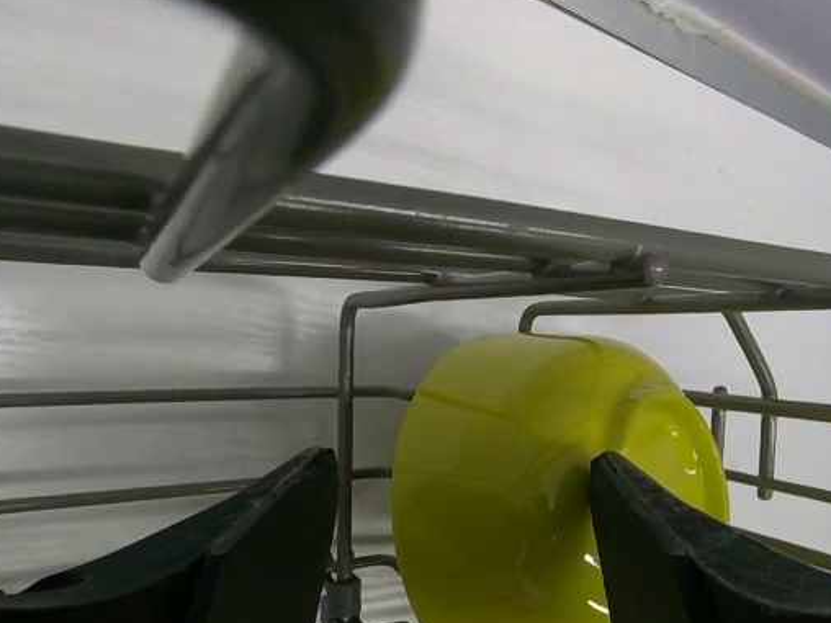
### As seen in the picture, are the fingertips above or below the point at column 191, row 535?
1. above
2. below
1

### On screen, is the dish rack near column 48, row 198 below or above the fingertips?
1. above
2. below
1

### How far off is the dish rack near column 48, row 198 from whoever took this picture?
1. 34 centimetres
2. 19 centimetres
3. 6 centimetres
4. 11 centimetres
3

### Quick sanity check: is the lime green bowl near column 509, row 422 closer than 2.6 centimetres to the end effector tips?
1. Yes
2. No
1

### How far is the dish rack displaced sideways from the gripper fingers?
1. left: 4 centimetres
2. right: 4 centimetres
1

